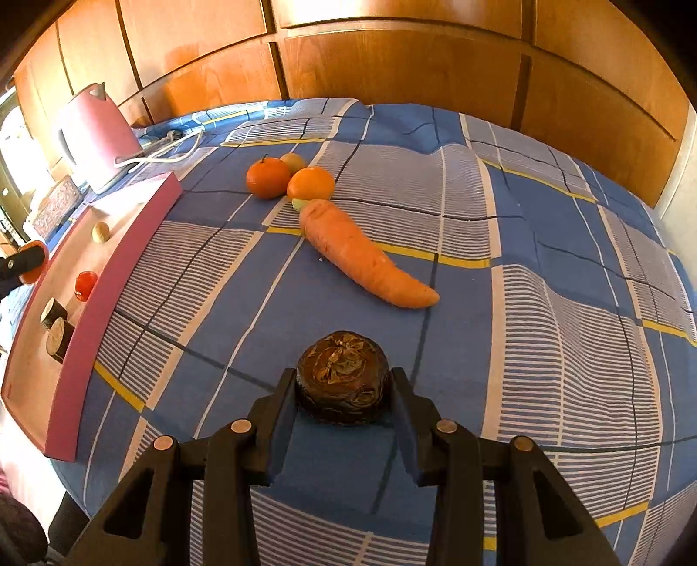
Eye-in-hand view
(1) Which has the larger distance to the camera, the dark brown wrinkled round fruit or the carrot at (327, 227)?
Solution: carrot
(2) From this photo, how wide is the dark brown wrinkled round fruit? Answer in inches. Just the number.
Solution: 1.5
